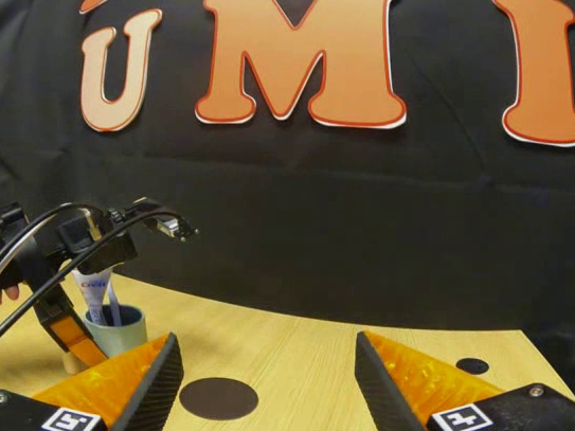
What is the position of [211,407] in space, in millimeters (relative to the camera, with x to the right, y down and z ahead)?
(-80, 247, 320)

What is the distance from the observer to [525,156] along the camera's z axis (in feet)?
1.28

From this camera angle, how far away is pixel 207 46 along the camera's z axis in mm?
531

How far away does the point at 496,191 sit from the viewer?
1.394 ft

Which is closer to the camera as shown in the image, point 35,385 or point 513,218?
point 35,385

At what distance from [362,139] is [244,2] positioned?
0.35 meters

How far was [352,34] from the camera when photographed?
437 millimetres

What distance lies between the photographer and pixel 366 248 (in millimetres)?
525

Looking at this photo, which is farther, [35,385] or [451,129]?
[451,129]

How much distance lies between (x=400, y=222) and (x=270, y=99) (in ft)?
0.98

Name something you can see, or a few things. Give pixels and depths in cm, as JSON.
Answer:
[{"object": "black cloth wall", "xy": [324, 248], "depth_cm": 55.2}, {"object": "toothpaste tube", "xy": [94, 292], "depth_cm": 33.9}, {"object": "coaster", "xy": [218, 398], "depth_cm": 33.9}, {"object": "cup", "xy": [124, 330], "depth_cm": 33.4}]

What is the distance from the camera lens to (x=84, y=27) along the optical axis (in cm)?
64.7

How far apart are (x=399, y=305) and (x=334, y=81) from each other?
0.42 metres

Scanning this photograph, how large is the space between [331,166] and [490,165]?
0.794ft

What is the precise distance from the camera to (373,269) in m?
0.53

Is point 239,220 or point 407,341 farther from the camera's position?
point 239,220

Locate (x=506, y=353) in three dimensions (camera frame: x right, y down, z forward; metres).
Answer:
(0.356, 0.257, 0.420)

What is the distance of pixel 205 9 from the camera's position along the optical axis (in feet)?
1.69
